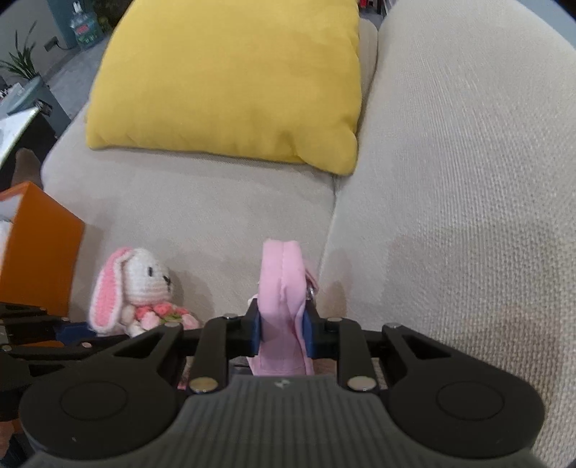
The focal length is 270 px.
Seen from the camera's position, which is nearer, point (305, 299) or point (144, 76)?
point (305, 299)

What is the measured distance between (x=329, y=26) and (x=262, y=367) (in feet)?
1.073

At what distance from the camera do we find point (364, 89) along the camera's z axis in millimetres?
271

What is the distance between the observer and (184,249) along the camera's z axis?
27.7 centimetres

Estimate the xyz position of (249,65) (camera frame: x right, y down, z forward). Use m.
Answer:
(-0.045, -0.193, 0.232)

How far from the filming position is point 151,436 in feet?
0.124

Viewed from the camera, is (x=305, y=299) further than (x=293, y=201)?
No

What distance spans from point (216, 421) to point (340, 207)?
259mm

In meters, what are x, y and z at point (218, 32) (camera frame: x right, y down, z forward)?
(-0.083, -0.243, 0.220)

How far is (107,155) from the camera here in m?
0.334

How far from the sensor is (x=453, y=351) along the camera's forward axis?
0.218 feet

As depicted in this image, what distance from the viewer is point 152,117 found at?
0.883ft

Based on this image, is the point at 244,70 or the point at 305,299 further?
the point at 244,70

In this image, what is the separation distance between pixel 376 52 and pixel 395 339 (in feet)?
1.184

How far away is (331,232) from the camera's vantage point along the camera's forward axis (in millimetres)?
281

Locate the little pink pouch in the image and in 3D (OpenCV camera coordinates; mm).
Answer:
(283, 288), at (-4, 18, 121)

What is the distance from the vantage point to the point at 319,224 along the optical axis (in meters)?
0.284

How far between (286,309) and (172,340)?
0.188 ft
